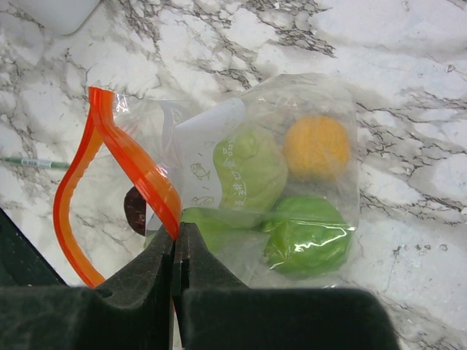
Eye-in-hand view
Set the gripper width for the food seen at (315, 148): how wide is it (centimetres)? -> 6.0
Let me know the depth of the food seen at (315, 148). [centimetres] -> 28.8
